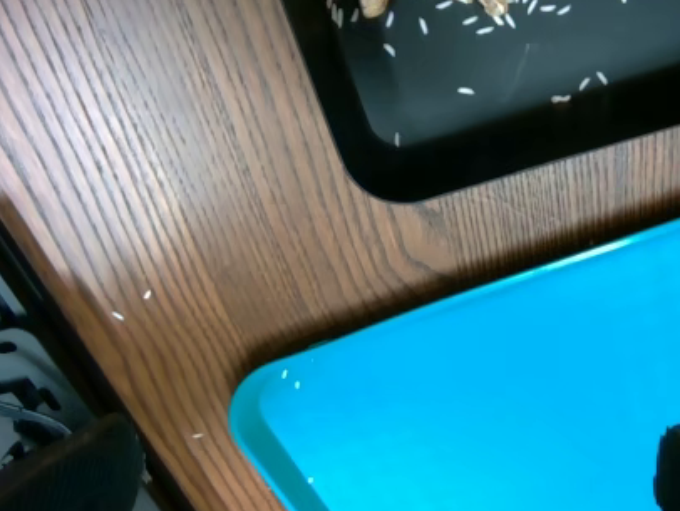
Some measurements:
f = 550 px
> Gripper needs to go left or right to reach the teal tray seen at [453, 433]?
right
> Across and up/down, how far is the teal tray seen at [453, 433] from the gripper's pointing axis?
32 millimeters to the right, 172 millimeters down
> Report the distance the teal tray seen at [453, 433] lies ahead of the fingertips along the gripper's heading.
178 millimeters
